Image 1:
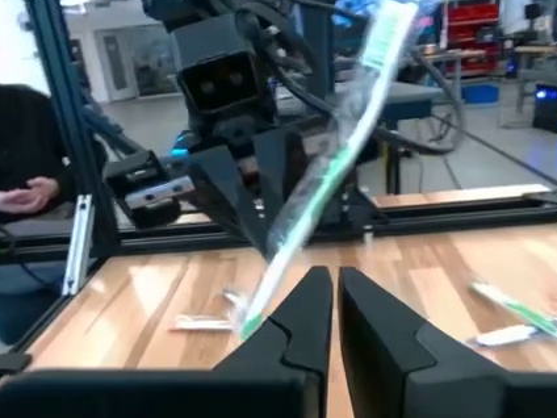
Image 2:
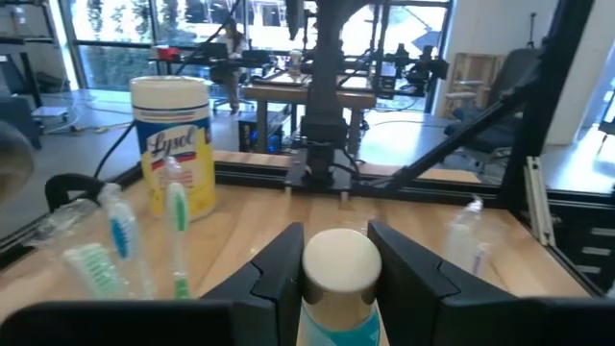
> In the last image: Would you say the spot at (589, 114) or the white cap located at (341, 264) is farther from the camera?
spot at (589, 114)
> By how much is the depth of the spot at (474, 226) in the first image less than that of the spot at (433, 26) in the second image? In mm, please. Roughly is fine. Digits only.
3496
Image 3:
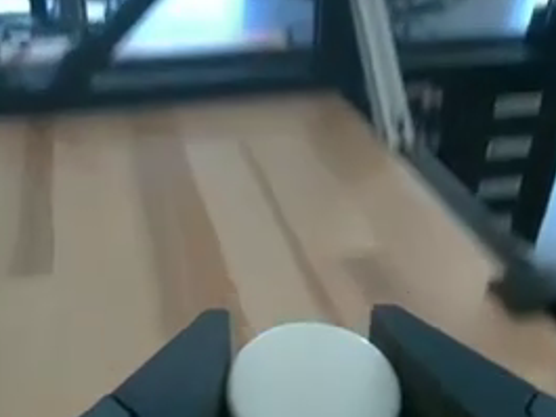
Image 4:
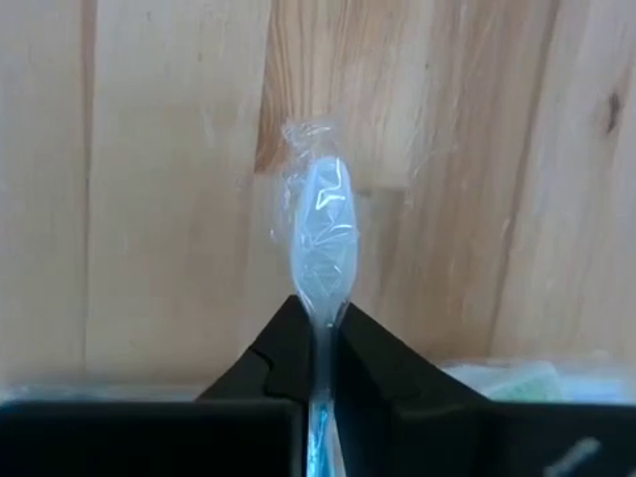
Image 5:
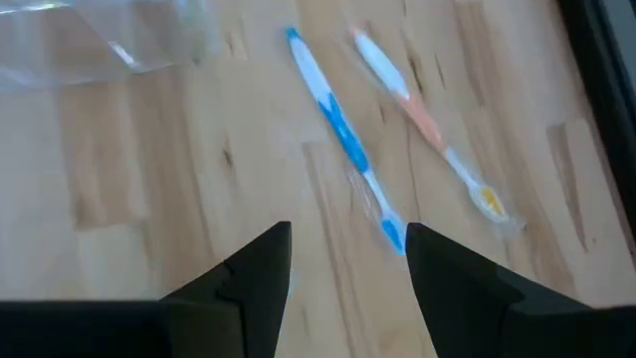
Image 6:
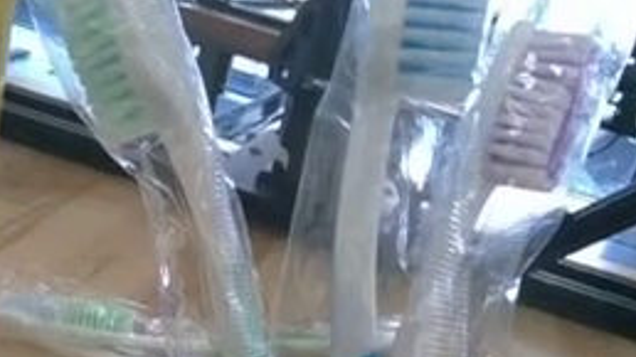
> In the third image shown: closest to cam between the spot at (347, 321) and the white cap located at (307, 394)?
white cap located at (307, 394)
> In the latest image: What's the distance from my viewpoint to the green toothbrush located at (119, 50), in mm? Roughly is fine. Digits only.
121
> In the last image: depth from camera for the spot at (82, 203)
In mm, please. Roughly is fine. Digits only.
473
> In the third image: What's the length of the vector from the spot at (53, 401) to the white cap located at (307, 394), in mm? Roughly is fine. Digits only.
217
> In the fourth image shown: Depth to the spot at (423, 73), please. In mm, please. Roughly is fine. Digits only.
120
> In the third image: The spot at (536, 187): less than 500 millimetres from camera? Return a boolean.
false
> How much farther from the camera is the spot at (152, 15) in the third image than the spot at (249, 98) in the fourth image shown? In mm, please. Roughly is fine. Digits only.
399
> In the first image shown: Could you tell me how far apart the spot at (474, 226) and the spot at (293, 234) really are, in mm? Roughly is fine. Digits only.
517
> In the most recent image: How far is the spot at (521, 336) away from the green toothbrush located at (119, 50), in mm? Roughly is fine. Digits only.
388
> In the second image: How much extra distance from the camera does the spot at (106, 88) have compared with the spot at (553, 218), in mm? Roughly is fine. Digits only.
4268
